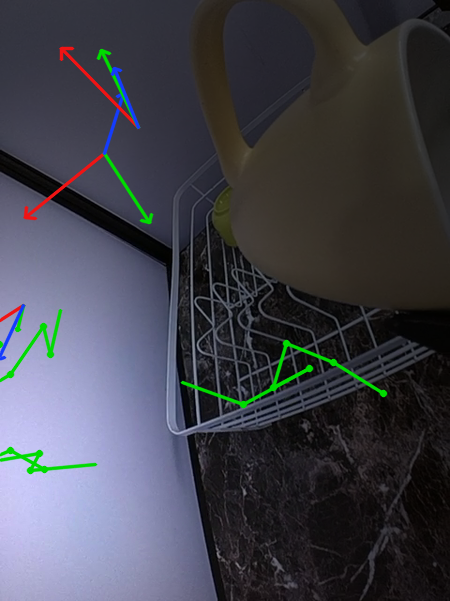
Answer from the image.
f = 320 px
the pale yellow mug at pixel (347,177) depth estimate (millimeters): 63
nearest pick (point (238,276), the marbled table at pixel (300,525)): marbled table at pixel (300,525)
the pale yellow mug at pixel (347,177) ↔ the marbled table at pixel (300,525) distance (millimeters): 324
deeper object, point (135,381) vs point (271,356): point (135,381)
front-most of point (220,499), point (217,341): point (220,499)
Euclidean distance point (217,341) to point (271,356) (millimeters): 109
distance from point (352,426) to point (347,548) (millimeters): 121
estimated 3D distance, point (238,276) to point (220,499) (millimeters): 322
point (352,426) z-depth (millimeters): 279
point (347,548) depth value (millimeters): 224
